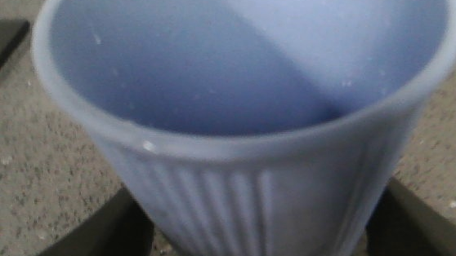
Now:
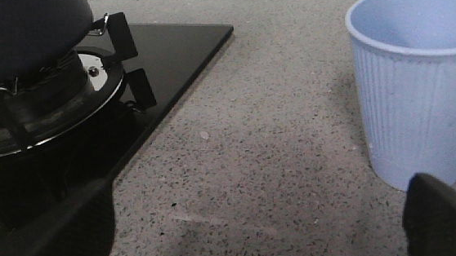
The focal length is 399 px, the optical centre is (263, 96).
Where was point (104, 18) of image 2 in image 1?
out of view
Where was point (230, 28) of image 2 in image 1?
[24, 24]
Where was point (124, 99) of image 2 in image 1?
out of view
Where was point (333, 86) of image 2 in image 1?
hidden
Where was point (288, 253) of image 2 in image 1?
out of view
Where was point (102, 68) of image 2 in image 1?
out of view
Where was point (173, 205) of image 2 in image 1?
out of view
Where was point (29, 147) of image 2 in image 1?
out of view
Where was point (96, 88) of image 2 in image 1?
out of view
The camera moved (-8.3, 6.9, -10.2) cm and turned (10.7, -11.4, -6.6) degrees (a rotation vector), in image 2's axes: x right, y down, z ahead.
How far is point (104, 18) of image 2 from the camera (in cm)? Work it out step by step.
Match in image 1: out of view, so can't triangulate
Estimated depth ≈ 38.8 cm
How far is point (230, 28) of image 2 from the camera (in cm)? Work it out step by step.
Match in image 1: (24, 24)
Lens distortion: small
With the camera's turn undone = (24, 24) rotated by (-10.7, 11.4, 6.6) degrees = (130, 83)
Parallax in x = 130 − 230 = -100 px
Pixels from centre = 130 − 263 = -133 px
Depth = (focal length × move right − pixels from centre × move ahead) ÷ parallax = (399 × (-8.3) − (-133) × (-10.2)) ÷ (-100) = (-3311.7 − 1356.6) ÷ (-100) = -4668.3 ÷ (-100) = 46.7 cm
